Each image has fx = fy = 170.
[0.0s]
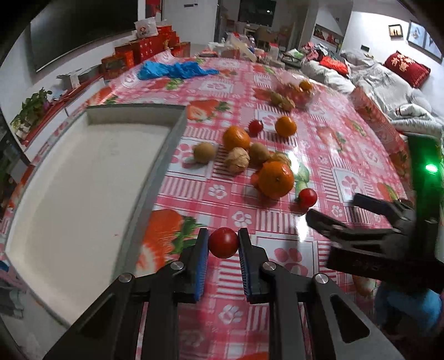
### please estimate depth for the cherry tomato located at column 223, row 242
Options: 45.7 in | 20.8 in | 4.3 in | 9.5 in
4.3 in

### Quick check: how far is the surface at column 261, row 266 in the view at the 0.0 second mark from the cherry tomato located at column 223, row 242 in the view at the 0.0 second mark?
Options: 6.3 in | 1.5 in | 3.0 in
1.5 in

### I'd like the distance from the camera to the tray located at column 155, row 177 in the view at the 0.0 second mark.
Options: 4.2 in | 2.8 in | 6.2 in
6.2 in

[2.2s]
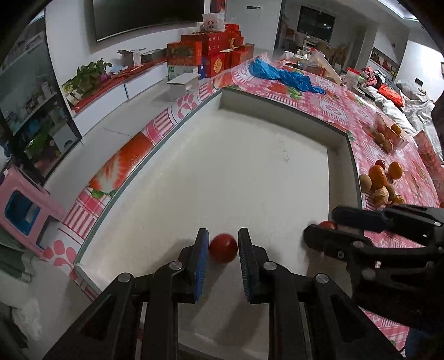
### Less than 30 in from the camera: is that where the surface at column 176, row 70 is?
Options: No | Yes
No

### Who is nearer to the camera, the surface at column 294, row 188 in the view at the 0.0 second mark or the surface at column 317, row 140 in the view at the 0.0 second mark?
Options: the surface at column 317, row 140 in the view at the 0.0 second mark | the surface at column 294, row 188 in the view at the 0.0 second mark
the surface at column 294, row 188 in the view at the 0.0 second mark

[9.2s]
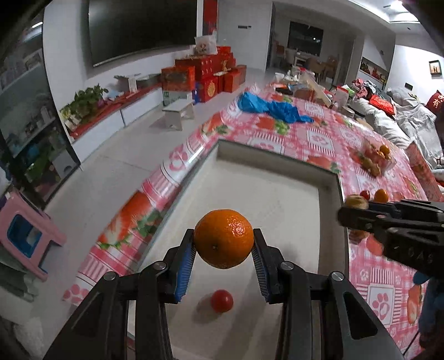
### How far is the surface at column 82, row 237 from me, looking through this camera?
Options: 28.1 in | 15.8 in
28.1 in

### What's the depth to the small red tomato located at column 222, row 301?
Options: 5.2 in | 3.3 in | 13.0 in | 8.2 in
5.2 in

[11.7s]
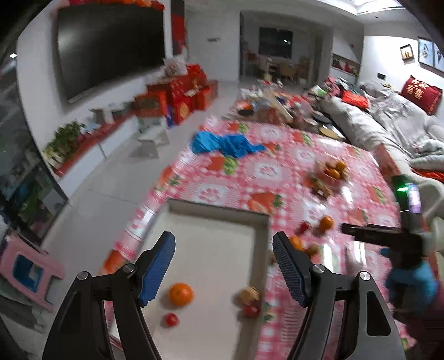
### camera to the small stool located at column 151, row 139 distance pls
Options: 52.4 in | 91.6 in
52.4 in

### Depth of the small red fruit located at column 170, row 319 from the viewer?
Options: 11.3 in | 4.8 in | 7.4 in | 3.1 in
7.4 in

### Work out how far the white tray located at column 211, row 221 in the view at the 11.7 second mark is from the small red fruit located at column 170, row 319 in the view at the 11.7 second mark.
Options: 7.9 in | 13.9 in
7.9 in

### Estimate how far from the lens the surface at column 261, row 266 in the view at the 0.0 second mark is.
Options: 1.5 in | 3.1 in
3.1 in

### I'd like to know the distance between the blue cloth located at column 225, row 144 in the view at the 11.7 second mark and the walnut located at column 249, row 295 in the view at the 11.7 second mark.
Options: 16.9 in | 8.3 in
16.9 in

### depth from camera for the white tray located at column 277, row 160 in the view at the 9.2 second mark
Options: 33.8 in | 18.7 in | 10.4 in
10.4 in

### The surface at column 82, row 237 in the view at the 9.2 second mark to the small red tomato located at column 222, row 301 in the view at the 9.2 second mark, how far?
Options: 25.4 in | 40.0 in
40.0 in

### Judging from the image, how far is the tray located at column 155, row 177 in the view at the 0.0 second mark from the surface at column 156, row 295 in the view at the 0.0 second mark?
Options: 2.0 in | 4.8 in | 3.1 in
4.8 in

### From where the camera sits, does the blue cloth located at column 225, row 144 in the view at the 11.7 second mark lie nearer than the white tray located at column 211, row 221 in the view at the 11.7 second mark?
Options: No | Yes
No

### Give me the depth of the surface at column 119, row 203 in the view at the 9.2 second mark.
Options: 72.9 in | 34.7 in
34.7 in

